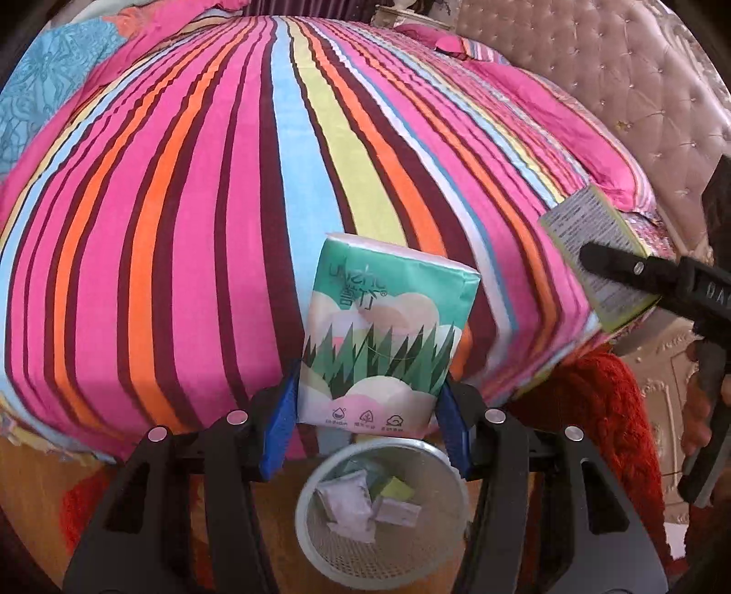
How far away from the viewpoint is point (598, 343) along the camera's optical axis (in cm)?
32.7

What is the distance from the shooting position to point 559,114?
49.7 centimetres

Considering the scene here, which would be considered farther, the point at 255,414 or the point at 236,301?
the point at 236,301

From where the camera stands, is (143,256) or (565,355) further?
(565,355)

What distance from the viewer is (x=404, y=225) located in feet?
0.565

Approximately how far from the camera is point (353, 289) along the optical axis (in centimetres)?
7.9

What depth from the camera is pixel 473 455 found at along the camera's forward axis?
0.062 meters

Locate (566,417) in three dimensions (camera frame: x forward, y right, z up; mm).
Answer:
(290, 280, -167)

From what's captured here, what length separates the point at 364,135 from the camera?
0.217 metres

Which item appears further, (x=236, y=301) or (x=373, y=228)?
(x=373, y=228)

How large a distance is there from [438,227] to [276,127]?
0.511 ft

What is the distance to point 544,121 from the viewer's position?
0.525m

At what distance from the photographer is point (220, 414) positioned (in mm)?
128

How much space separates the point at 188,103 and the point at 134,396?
0.277 meters

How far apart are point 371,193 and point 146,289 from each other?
0.492ft

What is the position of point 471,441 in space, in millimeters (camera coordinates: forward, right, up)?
(66, 29, -39)

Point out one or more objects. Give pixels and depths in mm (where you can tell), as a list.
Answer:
- green tissue pack (384, 334): 82 mm
- red rug (594, 411): 246 mm
- tufted headboard (640, 82)
- white mesh trash bin (329, 553)
- striped bedspread (229, 206): 147 mm

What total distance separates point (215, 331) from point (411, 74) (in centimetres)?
52.4
